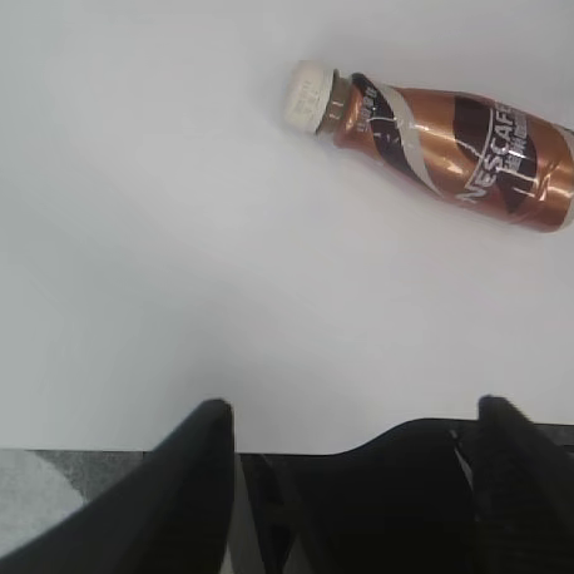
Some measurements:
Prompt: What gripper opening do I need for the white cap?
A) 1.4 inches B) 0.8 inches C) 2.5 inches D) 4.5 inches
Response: B

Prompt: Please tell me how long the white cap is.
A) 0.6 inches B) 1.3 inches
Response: B

